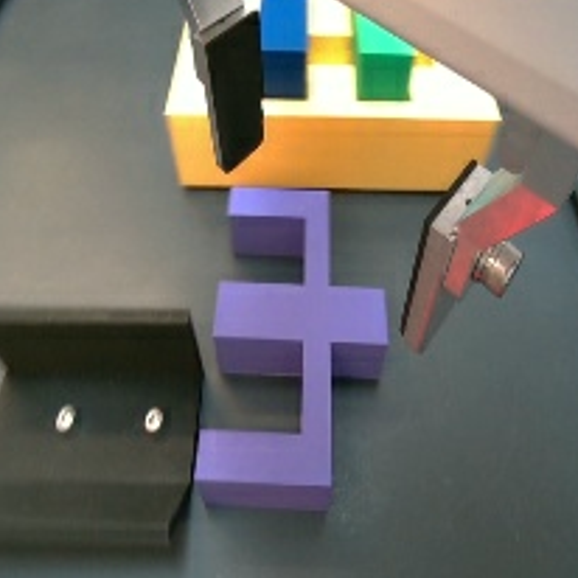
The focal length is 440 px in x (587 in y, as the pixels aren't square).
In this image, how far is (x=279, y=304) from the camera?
260 millimetres

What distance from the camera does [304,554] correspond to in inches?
8.78

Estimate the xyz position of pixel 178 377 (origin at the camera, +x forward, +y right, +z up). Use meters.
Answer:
(0.265, -0.067, -0.040)

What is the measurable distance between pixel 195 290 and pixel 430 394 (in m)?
0.164

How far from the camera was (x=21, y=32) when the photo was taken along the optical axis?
1.509 ft

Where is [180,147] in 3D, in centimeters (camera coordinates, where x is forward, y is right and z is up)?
(32.4, -7.9, 7.7)

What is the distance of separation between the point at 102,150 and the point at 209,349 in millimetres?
182

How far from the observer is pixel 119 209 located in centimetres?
34.1

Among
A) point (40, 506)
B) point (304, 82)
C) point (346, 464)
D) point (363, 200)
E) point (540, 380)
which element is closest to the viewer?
point (40, 506)

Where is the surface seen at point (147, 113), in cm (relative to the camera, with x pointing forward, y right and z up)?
(39.5, -12.6, 11.7)

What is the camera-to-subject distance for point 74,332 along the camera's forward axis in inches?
9.42

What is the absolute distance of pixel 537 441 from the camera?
25.0cm

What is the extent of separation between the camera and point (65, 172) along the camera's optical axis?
0.360 metres

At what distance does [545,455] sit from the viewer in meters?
0.246

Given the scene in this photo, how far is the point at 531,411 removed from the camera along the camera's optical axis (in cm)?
25.9

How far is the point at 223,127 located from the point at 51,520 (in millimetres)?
153

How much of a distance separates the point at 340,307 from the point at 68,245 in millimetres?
205

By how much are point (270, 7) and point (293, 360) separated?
193 millimetres

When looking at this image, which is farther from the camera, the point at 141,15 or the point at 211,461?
the point at 141,15

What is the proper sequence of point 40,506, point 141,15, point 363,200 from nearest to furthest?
point 40,506, point 363,200, point 141,15

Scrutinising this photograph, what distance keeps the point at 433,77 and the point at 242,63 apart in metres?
0.221

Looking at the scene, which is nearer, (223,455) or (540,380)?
(223,455)

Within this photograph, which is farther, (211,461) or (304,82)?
(304,82)
